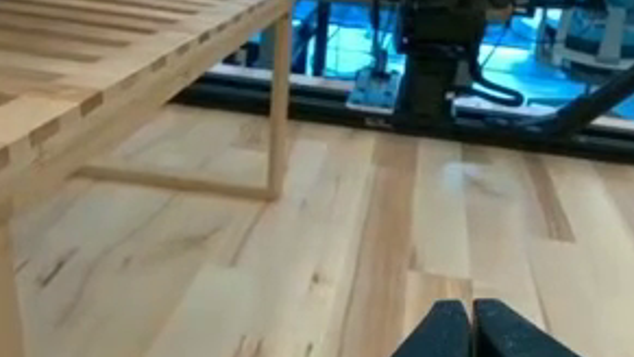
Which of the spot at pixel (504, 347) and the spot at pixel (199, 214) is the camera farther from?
The more distant is the spot at pixel (199, 214).
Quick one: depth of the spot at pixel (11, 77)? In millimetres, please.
It's roughly 228 millimeters from the lens.
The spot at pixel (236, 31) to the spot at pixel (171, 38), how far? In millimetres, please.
Best guess: 72 millimeters.
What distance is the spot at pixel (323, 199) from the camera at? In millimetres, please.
The camera is 607 millimeters from the spot at pixel (323, 199).
